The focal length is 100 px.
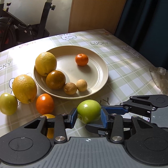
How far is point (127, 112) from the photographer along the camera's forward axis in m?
0.16

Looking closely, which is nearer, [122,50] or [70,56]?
[70,56]

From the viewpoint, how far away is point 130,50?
0.42m

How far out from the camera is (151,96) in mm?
150

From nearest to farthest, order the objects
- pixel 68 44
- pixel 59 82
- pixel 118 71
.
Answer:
pixel 59 82
pixel 118 71
pixel 68 44

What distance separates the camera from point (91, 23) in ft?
1.74

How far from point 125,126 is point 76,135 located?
0.354ft

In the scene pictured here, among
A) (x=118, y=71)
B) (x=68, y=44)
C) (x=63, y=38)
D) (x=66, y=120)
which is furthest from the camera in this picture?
(x=63, y=38)

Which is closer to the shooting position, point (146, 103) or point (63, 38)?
point (146, 103)

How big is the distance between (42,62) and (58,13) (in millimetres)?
1201

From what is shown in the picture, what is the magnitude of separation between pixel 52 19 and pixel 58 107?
4.151ft

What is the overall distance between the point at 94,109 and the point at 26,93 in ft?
0.42

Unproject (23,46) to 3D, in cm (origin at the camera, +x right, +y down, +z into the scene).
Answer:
(-25.0, -15.7, 32.3)

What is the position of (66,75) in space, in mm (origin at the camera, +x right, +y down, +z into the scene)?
(-46, -22, 247)

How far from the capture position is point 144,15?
0.35m

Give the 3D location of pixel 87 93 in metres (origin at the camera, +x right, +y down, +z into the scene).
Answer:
(0.007, 0.022, 0.219)

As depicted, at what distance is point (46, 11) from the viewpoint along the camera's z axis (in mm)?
655

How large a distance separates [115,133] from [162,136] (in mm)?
38

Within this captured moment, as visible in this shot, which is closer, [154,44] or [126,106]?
[126,106]

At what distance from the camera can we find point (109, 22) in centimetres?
52.1

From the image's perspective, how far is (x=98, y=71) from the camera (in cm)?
27.2

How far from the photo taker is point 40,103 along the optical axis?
0.16 metres

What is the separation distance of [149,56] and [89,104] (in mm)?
463
